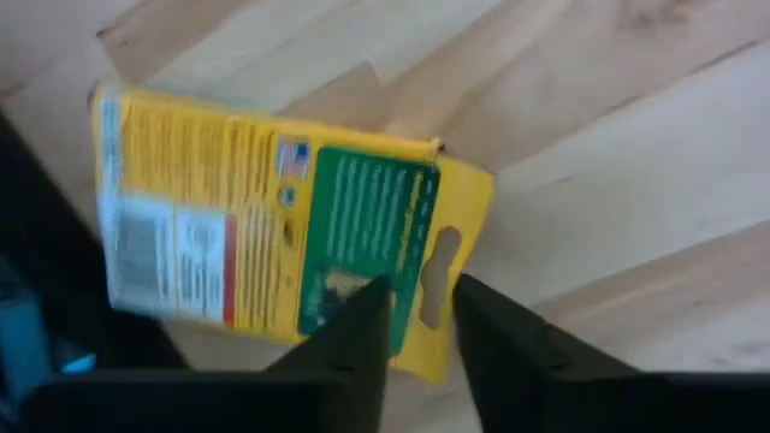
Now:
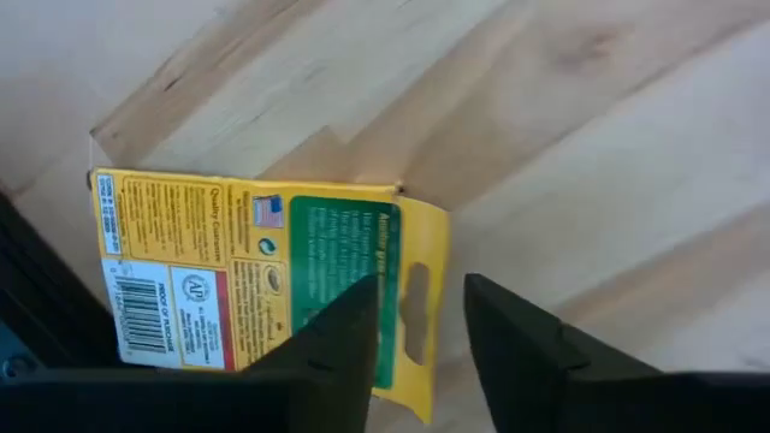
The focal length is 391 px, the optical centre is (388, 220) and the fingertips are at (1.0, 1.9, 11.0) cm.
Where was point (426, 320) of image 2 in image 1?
[447, 286]
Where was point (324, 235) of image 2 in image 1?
[351, 190]
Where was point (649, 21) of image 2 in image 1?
out of view
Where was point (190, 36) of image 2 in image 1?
out of view
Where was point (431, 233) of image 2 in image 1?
[468, 198]
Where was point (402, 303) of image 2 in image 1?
[425, 268]
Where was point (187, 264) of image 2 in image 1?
[194, 204]
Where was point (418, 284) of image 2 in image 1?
[445, 249]
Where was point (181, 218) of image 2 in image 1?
[193, 155]
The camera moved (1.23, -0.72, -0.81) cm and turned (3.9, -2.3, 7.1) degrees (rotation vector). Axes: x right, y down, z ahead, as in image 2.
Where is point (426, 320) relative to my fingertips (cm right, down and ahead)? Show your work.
In image 1: (447, 286)
Lens distortion: small
Corrected for the turn = (447, 286) rotated by (-3.9, 2.3, -7.1) degrees = (474, 305)
Parallax in x = 474 − 426 = 48 px
Pixels from centre = 474 − 388 = 86 px
Depth = (focal length × move right − pixels from centre × move ahead) ÷ parallax = (391 × 1.23 − 86 × (-0.81)) ÷ 48 = (480.93 − (-69.66)) ÷ 48 = 550.59 ÷ 48 = 11.5 cm
Right of the camera = (x − centre x) × depth ÷ focal length = (426 − 388) × 11.5 ÷ 391 = 1.1 cm
Down from the camera = (y − centre y) × depth ÷ focal length = (320 − 220) × 11.5 ÷ 391 = 2.9 cm
Offset = (right, down, depth) − fingertips = (1.1, 2.9, 11.5) − (1.0, 1.9, 11.0) = (0.1, 1.0, 0.5) cm
Would the fingertips close on that exact spot? maybe
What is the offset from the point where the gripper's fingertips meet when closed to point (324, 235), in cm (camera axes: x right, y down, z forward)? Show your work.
In image 1: (351, 190)
Lens distortion: small
Corrected for the turn = (351, 190) rotated by (-3.9, 2.3, -7.1) degrees = (365, 220)
Parallax in x = 365 − 324 = 41 px
Pixels from centre = 365 − 388 = -23 px
Depth = (focal length × move right − pixels from centre × move ahead) ÷ parallax = (391 × 1.23 − (-23) × (-0.81)) ÷ 41 = (480.93 − 18.63) ÷ 41 = 462.3 ÷ 41 = 11.3 cm
Right of the camera = (x − centre x) × depth ÷ focal length = (324 − 388) × 11.3 ÷ 391 = -1.8 cm
Down from the camera = (y − centre y) × depth ÷ focal length = (235 − 220) × 11.3 ÷ 391 = 0.4 cm
Offset = (right, down, depth) − fingertips = (-1.8, 0.4, 11.3) − (1.0, 1.9, 11.0) = (-2.8, -1.5, 0.3) cm
Would the fingertips close on that exact spot? maybe
